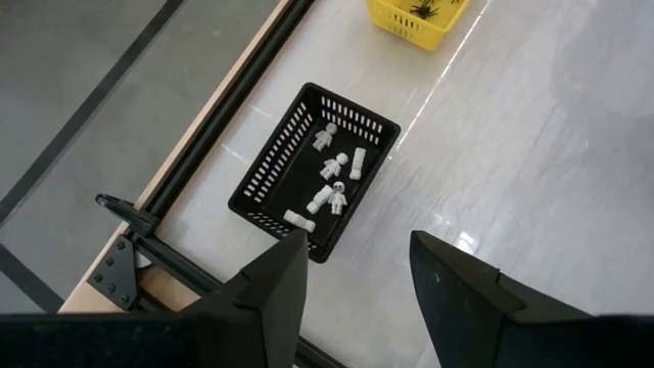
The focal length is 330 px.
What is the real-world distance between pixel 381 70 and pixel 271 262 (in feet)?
1.22

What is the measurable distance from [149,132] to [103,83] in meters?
0.37

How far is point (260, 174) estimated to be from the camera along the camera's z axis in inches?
13.56

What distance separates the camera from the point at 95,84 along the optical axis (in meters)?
1.49

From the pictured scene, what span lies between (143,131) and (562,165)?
1483 millimetres

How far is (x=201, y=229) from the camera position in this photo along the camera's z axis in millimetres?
379

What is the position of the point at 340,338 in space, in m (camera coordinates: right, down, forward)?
(0.011, 0.156, 0.338)

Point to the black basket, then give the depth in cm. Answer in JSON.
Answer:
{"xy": [307, 169], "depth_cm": 37.7}

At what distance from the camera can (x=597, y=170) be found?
0.35m

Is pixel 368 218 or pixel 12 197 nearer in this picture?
pixel 368 218

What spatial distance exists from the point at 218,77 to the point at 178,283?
4.005 ft

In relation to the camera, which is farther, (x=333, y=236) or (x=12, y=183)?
(x=12, y=183)

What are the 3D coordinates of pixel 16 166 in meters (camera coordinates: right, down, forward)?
(-1.368, -0.091, 1.430)

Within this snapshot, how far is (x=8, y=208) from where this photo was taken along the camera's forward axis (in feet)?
4.54

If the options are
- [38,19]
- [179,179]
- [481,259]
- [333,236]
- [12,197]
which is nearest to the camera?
[333,236]

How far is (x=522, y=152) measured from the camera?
363 mm

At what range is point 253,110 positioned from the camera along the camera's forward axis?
0.41m

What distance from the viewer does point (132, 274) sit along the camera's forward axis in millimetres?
353
